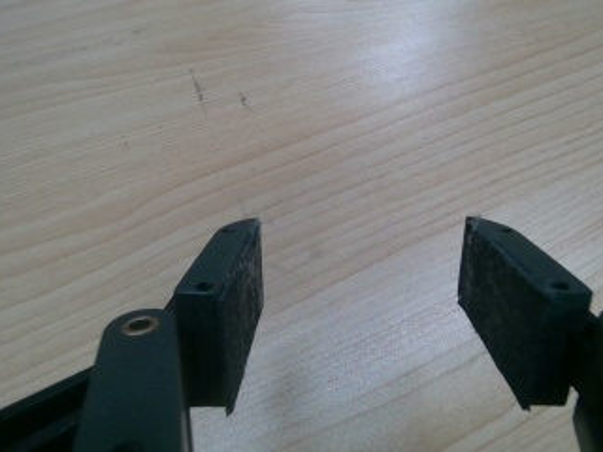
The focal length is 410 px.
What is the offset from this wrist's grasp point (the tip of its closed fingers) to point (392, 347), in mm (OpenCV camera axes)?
(17, 35, 30)

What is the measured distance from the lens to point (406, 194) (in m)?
0.178

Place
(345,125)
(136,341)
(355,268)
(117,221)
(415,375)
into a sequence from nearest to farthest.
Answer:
1. (136,341)
2. (415,375)
3. (355,268)
4. (117,221)
5. (345,125)

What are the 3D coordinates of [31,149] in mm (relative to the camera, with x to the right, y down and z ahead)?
(-134, -38, 209)

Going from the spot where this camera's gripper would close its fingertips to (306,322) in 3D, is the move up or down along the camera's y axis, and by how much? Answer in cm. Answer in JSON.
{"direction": "down", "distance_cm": 2.8}

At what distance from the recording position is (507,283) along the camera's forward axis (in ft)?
0.262

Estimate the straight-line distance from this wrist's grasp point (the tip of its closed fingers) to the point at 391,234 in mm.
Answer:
59

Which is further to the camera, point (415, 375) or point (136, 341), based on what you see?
point (415, 375)

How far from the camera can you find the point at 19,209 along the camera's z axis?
188 millimetres

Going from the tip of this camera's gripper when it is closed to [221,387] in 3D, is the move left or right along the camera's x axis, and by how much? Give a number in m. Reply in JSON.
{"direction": "left", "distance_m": 0.029}

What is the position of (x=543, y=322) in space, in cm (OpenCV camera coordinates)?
(4.2, 1.7, 6.8)

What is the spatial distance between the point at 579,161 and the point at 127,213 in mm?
206

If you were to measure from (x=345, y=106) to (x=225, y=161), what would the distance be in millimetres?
69

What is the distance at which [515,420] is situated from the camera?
12.7cm

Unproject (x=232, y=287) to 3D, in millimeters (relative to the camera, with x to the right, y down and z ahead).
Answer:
(-13, 12, 78)

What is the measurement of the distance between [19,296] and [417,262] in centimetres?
15.7

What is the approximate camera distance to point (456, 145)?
0.630 feet

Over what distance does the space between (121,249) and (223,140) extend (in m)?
0.071

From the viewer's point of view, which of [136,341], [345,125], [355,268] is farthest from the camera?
[345,125]

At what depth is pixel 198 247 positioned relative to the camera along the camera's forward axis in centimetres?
17.1

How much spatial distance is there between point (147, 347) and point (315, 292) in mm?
97

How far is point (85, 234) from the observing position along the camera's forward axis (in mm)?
179

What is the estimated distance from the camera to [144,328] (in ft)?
0.225

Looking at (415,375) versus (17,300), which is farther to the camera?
(17,300)

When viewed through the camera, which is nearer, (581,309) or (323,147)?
(581,309)

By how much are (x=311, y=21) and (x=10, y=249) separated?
0.204 m

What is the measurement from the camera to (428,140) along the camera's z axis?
7.68 inches
